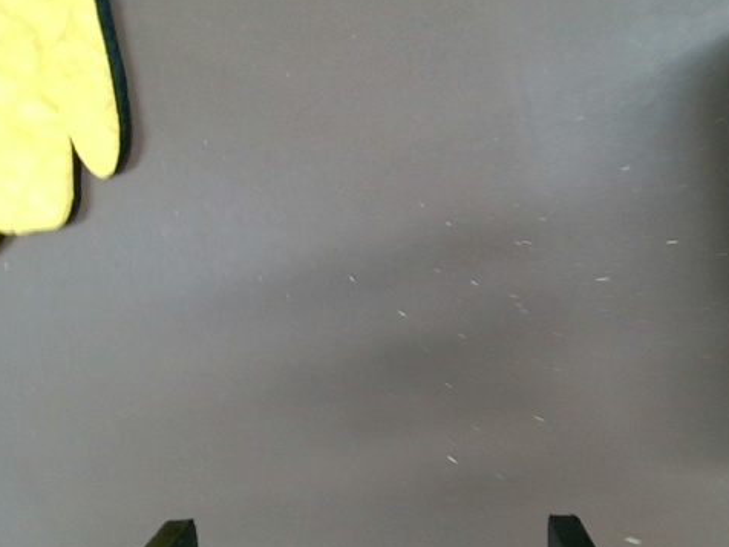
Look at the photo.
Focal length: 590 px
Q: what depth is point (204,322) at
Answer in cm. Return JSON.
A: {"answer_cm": 49.3}
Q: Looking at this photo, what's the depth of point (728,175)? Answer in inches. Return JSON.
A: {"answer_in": 13.6}
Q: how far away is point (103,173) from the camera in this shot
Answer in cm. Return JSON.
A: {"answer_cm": 49.4}
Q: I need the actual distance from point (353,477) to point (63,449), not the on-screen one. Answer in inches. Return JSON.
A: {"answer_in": 11.6}
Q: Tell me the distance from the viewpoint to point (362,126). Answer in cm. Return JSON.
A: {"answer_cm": 41.8}
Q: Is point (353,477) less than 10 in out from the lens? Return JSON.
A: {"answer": false}
